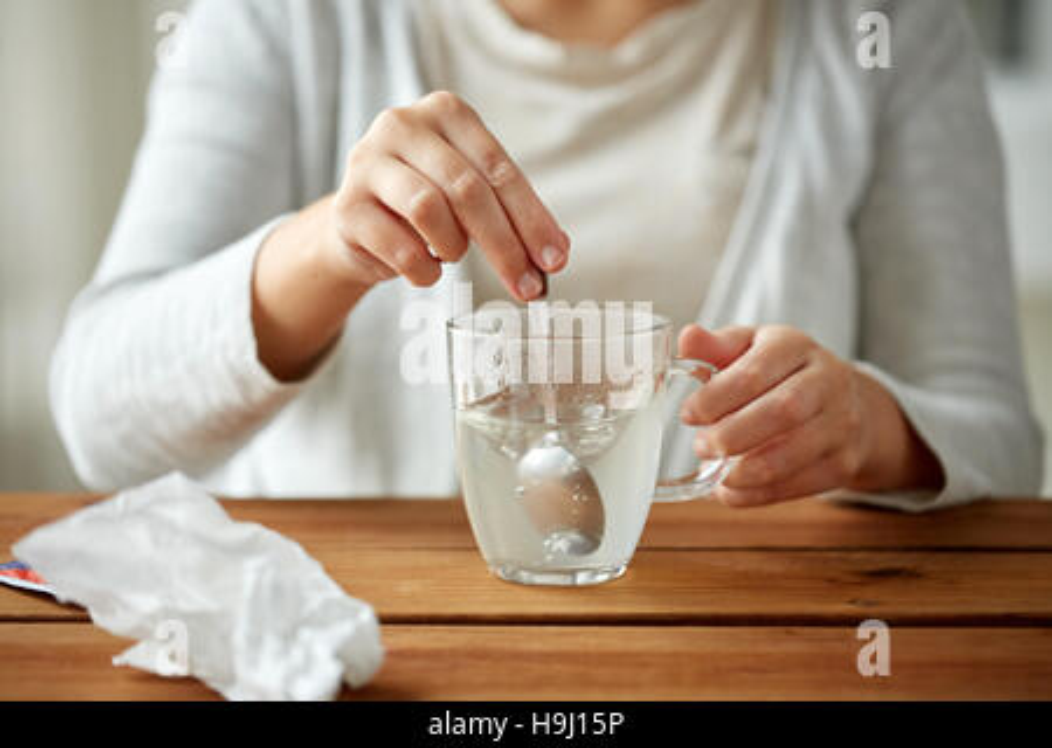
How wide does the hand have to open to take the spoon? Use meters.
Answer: 0.028
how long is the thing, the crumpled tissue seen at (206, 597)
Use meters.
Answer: 0.129
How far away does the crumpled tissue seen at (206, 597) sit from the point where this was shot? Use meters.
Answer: 0.647
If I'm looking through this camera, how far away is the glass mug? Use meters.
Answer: 0.706
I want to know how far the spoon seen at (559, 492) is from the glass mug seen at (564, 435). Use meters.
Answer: 0.022
